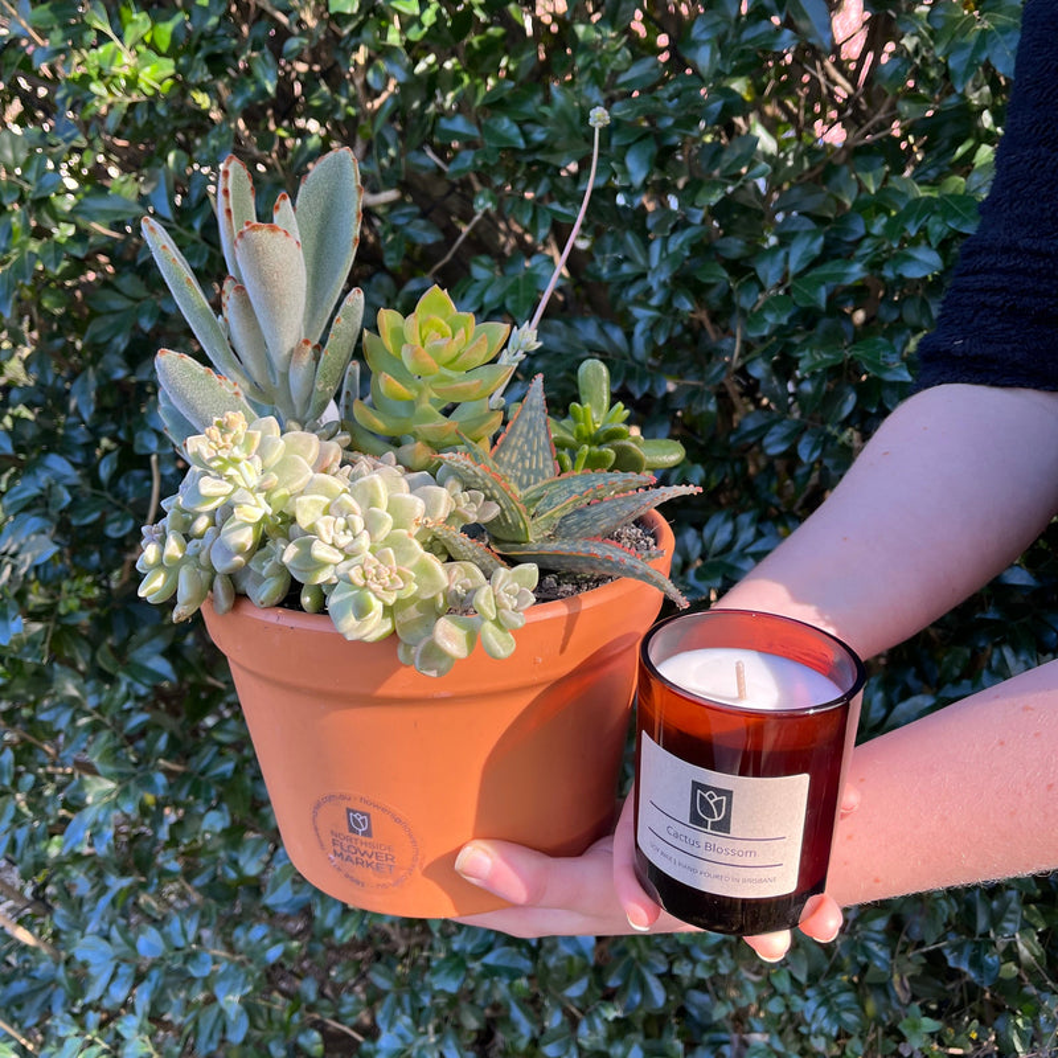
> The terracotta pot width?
roughly 14.6 cm
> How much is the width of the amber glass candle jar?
roughly 7.2 cm
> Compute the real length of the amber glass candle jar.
roughly 11.4 cm
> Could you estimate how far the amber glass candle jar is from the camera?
roughly 48.2 cm
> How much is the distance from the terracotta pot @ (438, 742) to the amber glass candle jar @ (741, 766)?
roughly 12.1 cm
